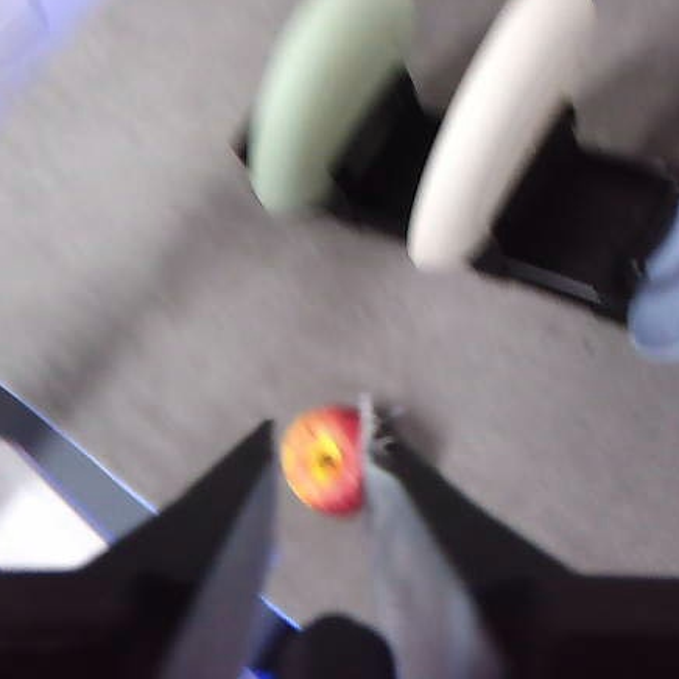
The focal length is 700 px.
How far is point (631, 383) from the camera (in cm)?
44.4
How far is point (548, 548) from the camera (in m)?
0.425
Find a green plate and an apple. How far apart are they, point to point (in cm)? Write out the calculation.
Green plate: at (327, 81), depth ≈ 48.1 cm
Apple: at (323, 466), depth ≈ 44.0 cm
Gap in the image plane ≈ 25.4 cm
Depth gap = 48.1 - 44.0 = 4.1 cm
Straight-line distance = √(gap in the image plane² + depth gap²) = √(25.4² + 4.1²) = 25.7 cm
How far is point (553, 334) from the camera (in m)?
0.478
